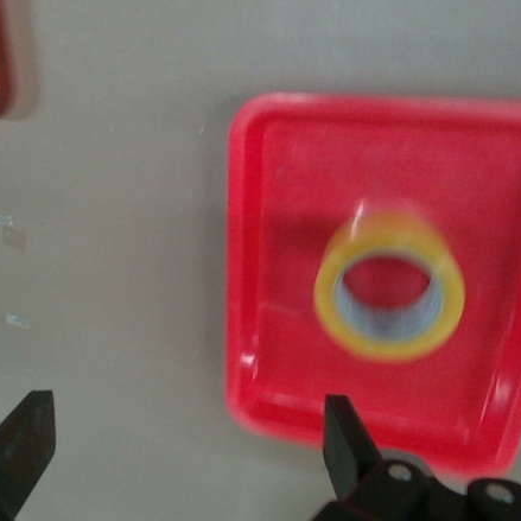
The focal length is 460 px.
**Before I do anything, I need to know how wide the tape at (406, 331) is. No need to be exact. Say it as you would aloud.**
eleven centimetres

